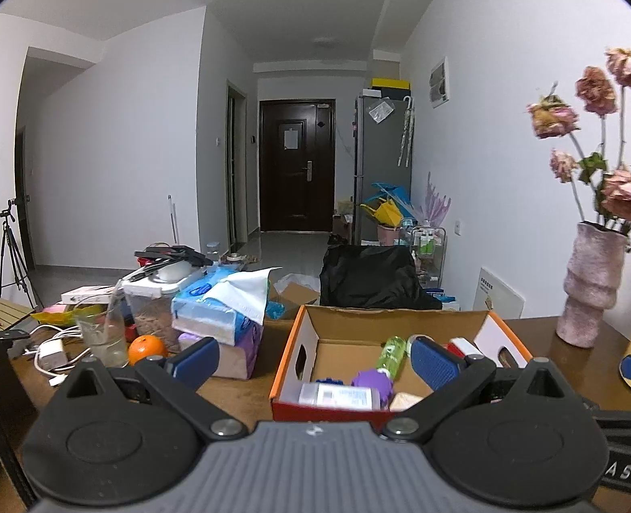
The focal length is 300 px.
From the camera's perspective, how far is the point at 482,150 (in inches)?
54.23

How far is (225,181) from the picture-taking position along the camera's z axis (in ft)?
10.94

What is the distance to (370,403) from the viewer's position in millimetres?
274

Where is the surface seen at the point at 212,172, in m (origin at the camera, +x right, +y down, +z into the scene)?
(-1.050, -0.864, 2.874)

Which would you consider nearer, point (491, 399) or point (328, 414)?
point (491, 399)

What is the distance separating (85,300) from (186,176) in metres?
2.28

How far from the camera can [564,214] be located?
0.77m

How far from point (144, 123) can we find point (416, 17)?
2.74 m

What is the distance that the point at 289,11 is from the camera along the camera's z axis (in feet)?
7.57

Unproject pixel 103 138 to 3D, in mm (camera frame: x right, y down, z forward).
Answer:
(-2150, -1221, 2328)

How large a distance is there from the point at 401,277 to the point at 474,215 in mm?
568

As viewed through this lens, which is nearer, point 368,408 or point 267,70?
point 368,408

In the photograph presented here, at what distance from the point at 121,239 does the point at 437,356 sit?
3.23 meters

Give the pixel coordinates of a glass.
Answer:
(101, 337)

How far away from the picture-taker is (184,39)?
209.2cm

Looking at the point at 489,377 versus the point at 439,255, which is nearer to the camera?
the point at 489,377

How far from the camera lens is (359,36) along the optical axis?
2906mm

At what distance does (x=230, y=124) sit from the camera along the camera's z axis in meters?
3.44
